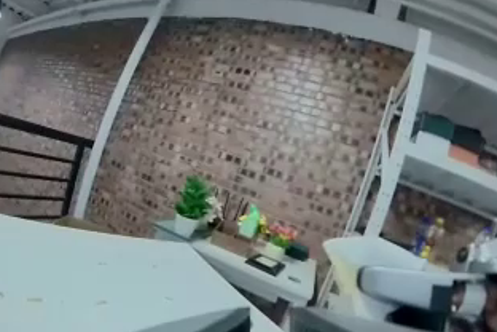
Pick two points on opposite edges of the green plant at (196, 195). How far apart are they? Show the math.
Real size ~ 17.9 cm
Edges: (188, 218), (202, 181)
Size in pixels = sqrt((202 - 188)**2 + (218 - 181)**2) = 40 px
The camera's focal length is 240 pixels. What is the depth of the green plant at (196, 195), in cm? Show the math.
Distance = focal length * real size / size in pixels = 240 * 17.9 / 40 = 107.4 cm
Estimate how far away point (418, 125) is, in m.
0.868
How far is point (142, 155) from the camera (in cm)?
189.3
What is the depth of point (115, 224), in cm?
190.9
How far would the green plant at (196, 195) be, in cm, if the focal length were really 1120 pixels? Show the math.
Distance = focal length * real size / size in pixels = 1120 * 17.9 / 40 = 501.2 cm
